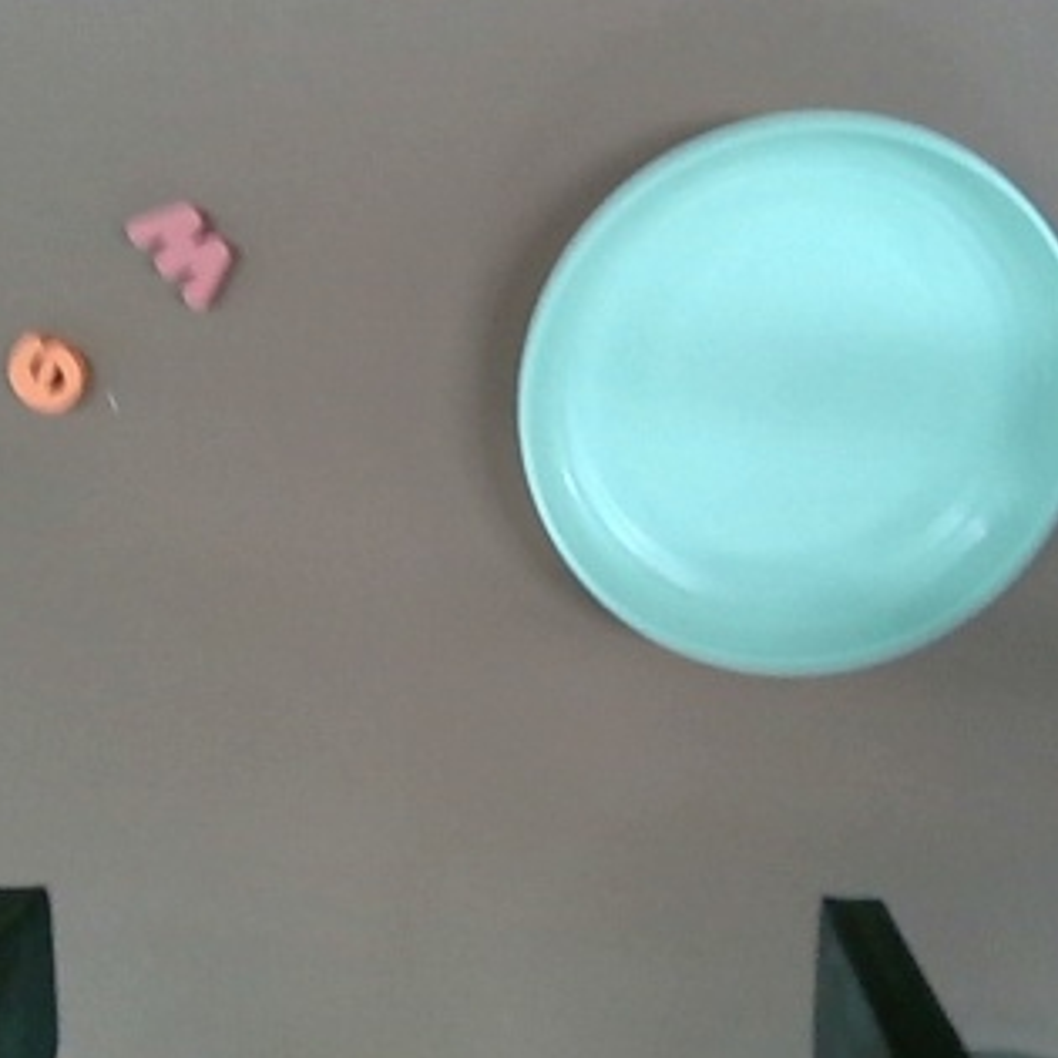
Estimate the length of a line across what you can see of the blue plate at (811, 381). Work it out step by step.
Real span ≈ 20.0 cm
Opposite edges: (807, 112), (807, 673)
Span in the image = 673 − 112 = 561 px
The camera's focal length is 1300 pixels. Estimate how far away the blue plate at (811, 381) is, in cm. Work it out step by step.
Depth = focal length × real span / span in the image = 1300 × 20.0 / 561 = 46.3 cm
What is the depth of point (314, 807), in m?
0.52
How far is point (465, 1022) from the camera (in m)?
0.56
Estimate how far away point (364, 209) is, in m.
0.45
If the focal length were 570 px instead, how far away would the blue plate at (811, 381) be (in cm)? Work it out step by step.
Depth = focal length × real span / span in the image = 570 × 20.0 / 561 = 20.3 cm
